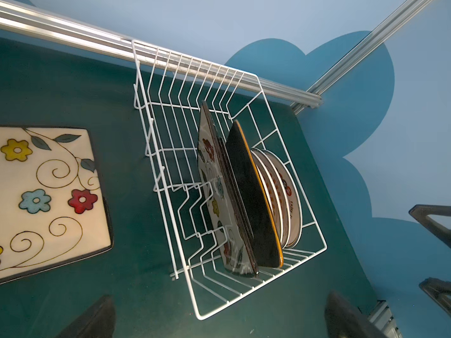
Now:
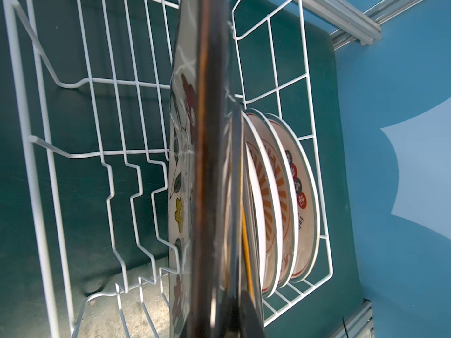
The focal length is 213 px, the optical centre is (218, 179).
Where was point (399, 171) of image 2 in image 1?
[365, 183]
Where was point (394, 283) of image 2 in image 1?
[396, 275]
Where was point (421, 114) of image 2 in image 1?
[364, 141]
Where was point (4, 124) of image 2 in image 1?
[125, 176]
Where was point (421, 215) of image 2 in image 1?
[392, 211]
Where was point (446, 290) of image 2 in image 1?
[434, 266]
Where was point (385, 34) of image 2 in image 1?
[324, 99]
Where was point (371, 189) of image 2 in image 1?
[351, 202]
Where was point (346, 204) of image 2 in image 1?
[336, 217]
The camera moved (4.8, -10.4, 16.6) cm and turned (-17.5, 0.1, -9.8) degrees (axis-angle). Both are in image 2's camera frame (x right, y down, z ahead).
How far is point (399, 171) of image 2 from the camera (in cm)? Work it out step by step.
Match in image 1: (365, 183)
Lens distortion: small
Without the rotation = (365, 183) rotated by (17.5, -0.1, 9.8) degrees = (371, 143)
Disparity in x = 371 − 399 = -28 px
Pixels from centre = 371 − 218 = 153 px
Depth = (focal length × move right − pixels from centre × move ahead) / disparity = (213 × 4.8 − 153 × 16.6) / (-28) = (1022.4 − 2539.8) / (-28) = -1517.4 / (-28) = 54.2 cm
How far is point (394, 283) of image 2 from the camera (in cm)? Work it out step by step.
Match in image 1: (396, 275)
Lens distortion: small, but non-square pixels can throw off triangulation
Depth ≈ 57.6 cm
